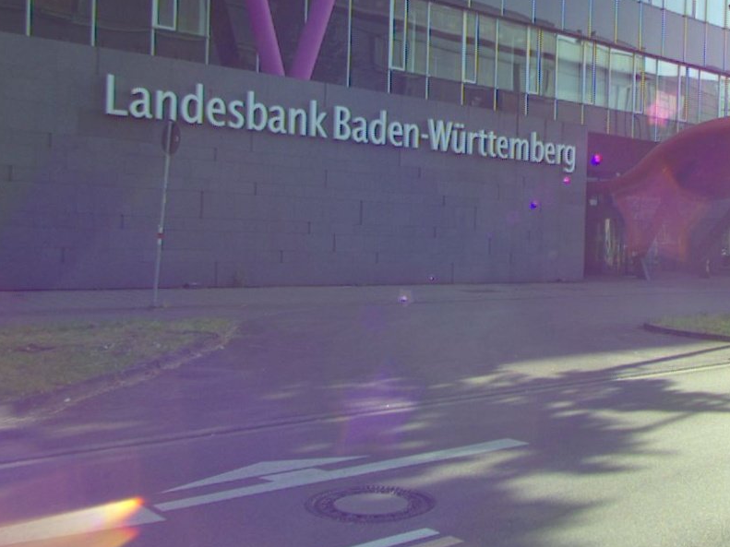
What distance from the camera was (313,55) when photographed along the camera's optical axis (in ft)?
74.2

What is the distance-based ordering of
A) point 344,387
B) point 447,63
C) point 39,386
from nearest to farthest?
point 39,386 → point 344,387 → point 447,63

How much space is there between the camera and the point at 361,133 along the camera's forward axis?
76.6 feet

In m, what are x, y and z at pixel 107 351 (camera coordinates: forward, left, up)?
(10.63, 2.85, -0.84)

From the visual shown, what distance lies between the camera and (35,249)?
62.4 ft

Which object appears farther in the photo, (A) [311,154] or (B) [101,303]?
(A) [311,154]

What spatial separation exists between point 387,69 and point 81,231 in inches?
387

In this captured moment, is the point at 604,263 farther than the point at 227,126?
Yes

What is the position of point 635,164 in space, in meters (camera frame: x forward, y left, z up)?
(30.22, -9.19, 3.54)

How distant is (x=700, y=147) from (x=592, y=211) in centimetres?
561

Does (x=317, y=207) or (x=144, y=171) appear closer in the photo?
(x=144, y=171)

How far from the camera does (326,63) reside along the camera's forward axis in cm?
2426

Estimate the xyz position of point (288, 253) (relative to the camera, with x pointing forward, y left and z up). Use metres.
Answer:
(22.37, 1.79, 0.49)

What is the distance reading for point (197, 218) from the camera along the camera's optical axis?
826 inches

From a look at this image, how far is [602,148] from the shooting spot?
103ft

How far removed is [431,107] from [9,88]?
10.7 m

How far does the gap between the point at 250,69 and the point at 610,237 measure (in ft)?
57.0

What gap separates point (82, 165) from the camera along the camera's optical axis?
63.8 ft

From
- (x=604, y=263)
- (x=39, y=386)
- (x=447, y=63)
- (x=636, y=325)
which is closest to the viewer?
(x=39, y=386)

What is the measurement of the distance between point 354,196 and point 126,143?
5.96 meters

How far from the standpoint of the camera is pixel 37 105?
18.9 meters

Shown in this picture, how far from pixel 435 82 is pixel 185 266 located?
9575 millimetres

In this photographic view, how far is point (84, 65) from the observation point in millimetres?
19348
